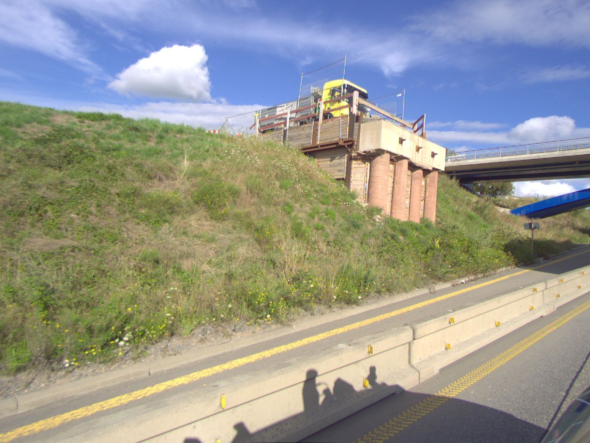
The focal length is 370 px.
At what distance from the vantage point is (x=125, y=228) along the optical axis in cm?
871

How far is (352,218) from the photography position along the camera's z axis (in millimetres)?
14035

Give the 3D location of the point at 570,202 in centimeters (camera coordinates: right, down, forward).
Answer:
(2713, -182, 3621)

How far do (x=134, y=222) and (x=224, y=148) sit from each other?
672 centimetres

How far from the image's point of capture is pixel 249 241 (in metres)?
9.70

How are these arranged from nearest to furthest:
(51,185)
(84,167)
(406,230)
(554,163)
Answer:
(51,185) → (84,167) → (406,230) → (554,163)

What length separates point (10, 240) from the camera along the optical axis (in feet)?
21.3

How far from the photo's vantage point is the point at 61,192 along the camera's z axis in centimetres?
867

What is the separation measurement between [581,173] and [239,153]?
40.9 m

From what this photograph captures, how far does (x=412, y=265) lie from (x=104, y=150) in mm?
9976

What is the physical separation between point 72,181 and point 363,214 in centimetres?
1040

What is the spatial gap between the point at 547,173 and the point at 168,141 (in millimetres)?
43016

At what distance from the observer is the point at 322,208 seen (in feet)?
44.7

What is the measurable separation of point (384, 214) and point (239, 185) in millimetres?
7662

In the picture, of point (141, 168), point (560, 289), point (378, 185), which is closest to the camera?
point (560, 289)

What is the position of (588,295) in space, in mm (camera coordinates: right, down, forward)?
(5841, 1413, 7323)

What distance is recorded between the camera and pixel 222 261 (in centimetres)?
851

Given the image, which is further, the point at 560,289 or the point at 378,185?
the point at 378,185

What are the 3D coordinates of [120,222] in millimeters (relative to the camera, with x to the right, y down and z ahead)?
(-4166, 15, 8702)

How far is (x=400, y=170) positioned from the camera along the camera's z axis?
17548mm

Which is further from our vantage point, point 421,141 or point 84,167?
point 421,141

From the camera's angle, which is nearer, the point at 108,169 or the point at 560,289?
the point at 560,289

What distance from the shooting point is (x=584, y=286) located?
7687mm
